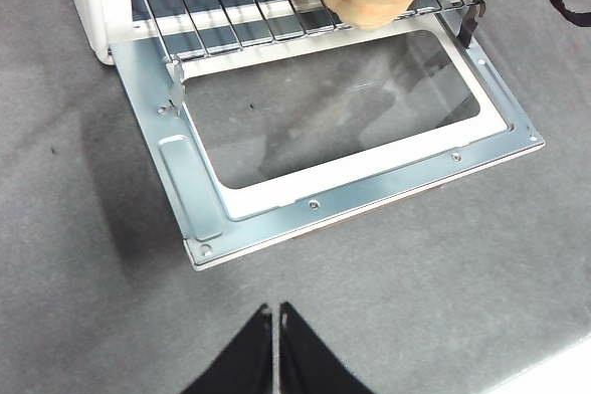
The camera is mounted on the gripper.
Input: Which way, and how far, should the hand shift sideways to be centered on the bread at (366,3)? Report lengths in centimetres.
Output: 6 centimetres right.
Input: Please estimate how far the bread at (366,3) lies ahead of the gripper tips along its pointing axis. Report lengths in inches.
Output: Roughly 8 inches.
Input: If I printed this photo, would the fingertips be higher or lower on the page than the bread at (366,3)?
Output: Lower.
